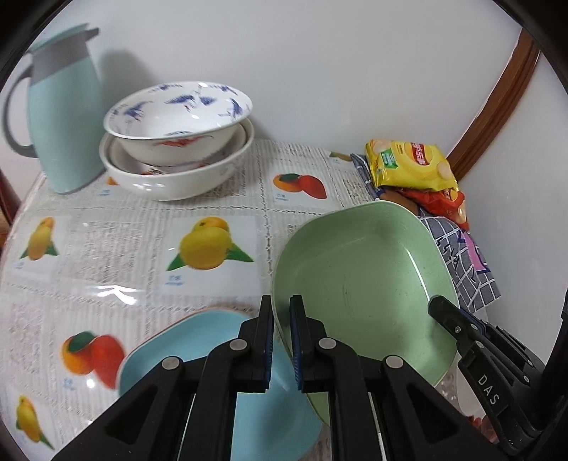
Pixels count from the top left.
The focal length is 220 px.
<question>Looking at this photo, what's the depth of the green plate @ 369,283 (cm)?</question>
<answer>roughly 15.8 centimeters</answer>
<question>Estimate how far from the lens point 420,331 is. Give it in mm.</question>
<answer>roughly 147 millimeters</answer>
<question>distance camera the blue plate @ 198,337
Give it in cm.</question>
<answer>roughly 16.0 centimeters</answer>
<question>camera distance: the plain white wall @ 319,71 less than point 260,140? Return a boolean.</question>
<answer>true</answer>
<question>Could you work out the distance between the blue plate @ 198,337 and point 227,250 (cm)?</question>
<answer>roughly 9.5 centimeters</answer>
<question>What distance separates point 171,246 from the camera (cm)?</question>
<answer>roughly 21.0 centimeters</answer>
